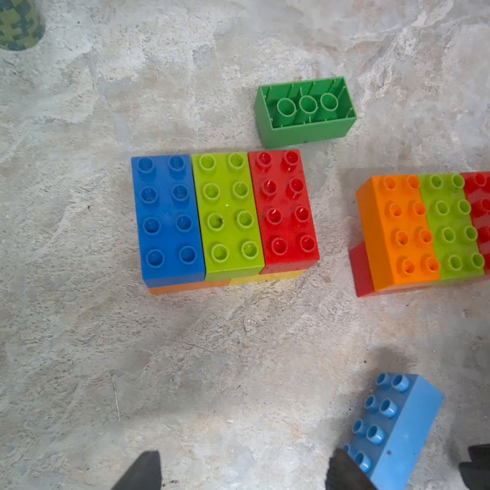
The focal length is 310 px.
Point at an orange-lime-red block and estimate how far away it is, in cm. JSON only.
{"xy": [398, 234], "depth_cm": 17.4}
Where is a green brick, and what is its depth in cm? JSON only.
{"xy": [221, 171], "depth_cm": 16.7}
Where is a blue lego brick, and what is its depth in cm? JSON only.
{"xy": [169, 234], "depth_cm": 15.6}
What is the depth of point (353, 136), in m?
0.232
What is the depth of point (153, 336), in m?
0.180
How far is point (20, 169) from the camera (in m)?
0.186
